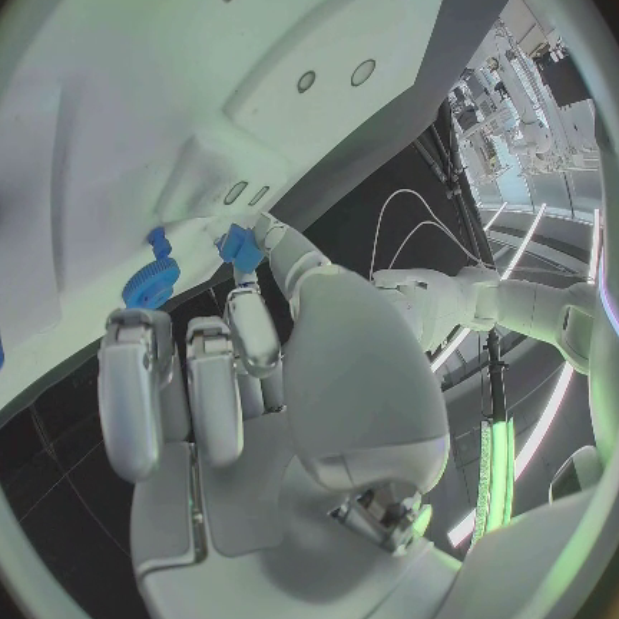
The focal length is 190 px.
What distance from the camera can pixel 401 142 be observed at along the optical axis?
38.8 cm

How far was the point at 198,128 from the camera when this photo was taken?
0.069 m

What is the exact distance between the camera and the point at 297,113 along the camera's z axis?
0.100 m

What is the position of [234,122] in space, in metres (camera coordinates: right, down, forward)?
(-0.038, -0.078, 0.076)

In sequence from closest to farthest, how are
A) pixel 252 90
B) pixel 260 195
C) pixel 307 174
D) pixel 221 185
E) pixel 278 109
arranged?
pixel 252 90 → pixel 278 109 → pixel 221 185 → pixel 260 195 → pixel 307 174

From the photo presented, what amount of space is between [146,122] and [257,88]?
0.171 ft

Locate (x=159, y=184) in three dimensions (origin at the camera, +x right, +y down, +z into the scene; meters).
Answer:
(-0.083, -0.056, 0.078)

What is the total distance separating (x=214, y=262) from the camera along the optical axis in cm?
27.4

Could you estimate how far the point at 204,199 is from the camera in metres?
0.114

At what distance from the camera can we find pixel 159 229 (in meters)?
0.108

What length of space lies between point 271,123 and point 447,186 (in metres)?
0.680

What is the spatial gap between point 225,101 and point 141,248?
105mm

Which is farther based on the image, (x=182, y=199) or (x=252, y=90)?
(x=182, y=199)

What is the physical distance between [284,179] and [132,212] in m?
0.143

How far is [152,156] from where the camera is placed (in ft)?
0.199

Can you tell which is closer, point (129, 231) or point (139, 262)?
point (129, 231)

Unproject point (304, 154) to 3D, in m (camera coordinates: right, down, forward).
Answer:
(-0.003, -0.120, 0.162)

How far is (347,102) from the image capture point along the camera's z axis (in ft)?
0.389

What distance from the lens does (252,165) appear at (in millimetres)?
124

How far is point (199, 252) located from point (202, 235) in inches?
1.41

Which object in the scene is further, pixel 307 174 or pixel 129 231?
pixel 307 174

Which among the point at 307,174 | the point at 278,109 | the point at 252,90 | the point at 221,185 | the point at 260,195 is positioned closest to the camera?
the point at 252,90
